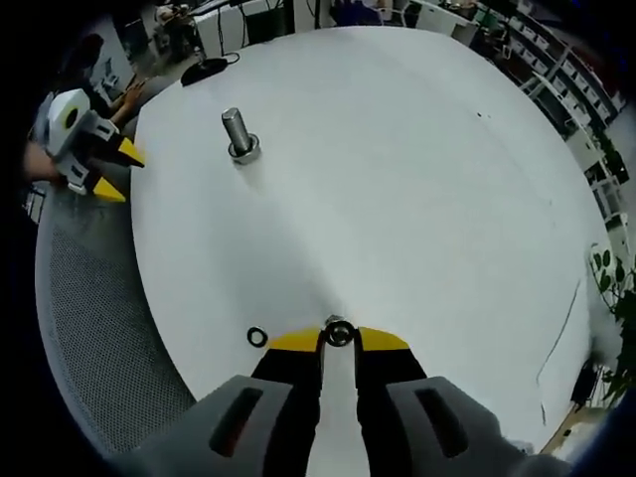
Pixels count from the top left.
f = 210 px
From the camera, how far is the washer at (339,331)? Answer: 4.5 in
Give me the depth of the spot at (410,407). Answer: 1.5 in
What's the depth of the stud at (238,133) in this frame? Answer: 6.9 in
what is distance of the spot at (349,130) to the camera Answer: 9.3 in
